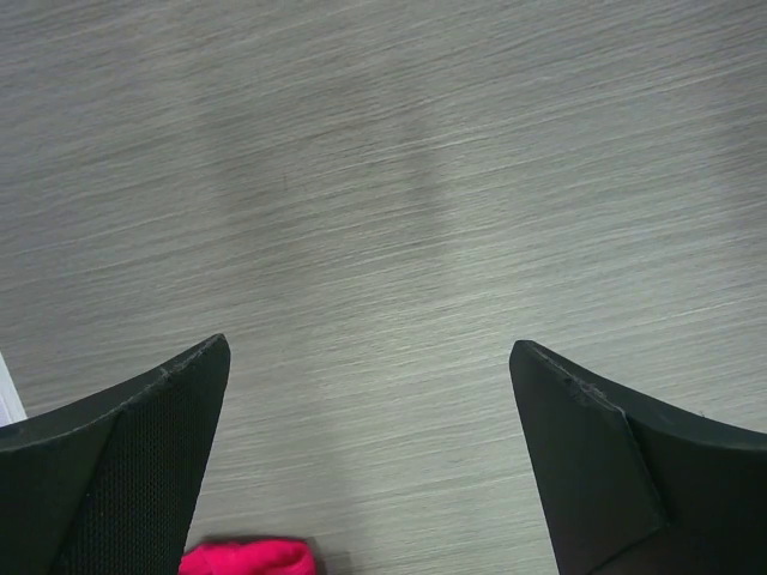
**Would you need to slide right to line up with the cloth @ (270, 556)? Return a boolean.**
false

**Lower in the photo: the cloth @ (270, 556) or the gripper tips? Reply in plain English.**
In the photo, the cloth @ (270, 556) appears lower than the gripper tips.

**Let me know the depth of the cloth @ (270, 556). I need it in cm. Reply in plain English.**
Somewhere near 39.1 centimeters.

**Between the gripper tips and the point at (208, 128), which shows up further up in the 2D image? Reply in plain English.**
In the 2D image, the point at (208, 128) appears further up.

